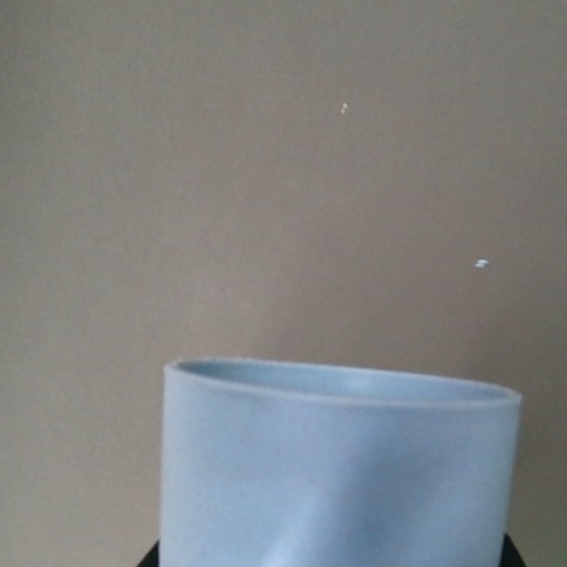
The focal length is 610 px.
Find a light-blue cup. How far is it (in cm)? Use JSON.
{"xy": [335, 497], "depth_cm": 12.4}
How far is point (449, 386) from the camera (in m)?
0.19
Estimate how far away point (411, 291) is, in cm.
50.6
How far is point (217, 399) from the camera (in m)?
0.13
